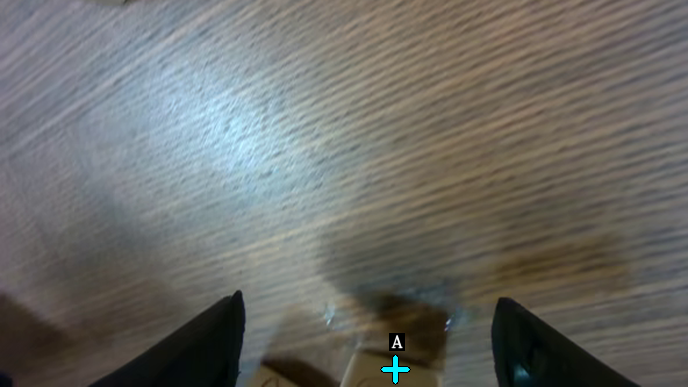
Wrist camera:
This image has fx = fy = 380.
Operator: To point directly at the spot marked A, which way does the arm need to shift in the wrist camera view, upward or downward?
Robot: Down
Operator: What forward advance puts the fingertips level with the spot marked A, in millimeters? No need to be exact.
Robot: Roughly 11 mm
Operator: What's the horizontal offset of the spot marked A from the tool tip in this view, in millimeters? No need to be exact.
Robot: Right by 9 mm
